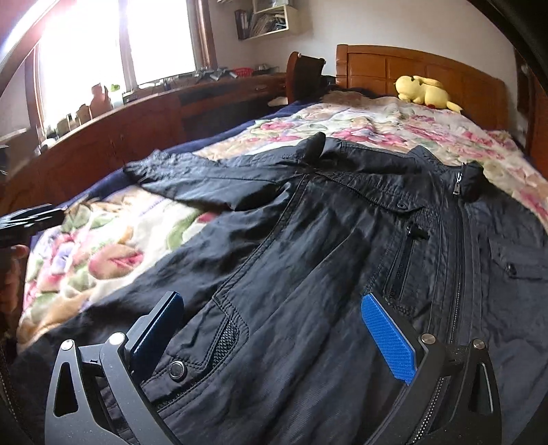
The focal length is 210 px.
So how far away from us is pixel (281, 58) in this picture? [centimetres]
That's 146.3 centimetres.
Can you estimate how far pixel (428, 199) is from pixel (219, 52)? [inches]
approx 75.0 inches
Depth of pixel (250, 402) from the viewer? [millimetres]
That's 110 millimetres.
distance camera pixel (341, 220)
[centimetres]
Around 26.4 centimetres.
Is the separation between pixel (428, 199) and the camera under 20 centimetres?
No.
